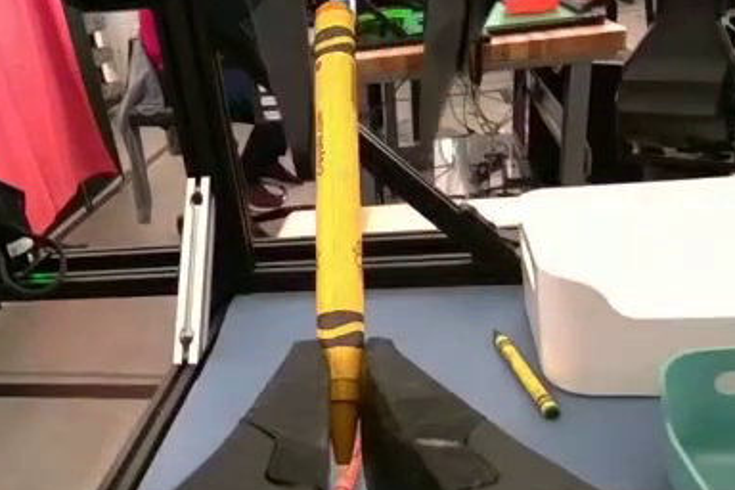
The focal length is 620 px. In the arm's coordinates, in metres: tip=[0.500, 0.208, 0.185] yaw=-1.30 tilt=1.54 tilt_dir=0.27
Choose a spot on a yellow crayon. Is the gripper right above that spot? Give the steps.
Yellow crayon: at (337, 194)
Spot straight below the gripper: (341, 380)
Offset right in the picture ≈ 0.004 m
Offset up in the picture ≈ 0.019 m
Picture right, in the arm's axes = (cos(yaw), sin(yaw)) = (cos(-1.30), sin(-1.30)) = (0.267, -0.964)
Picture up, in the arm's axes = (-sin(yaw), cos(yaw)) = (0.964, 0.267)
Move = offset right · picture right + offset up · picture up = 0.004 · (0.267, -0.964) + 0.019 · (0.964, 0.267) = (0.019, 0.001) m
Target = tip + move = (0.500, 0.208) + (0.019, 0.001) = (0.519, 0.209) m
Length of the move = √(0.019² + 0.001²) = 0.019 m
Lined up (within 0.02 m)? 0.019 < 0.02, so yes
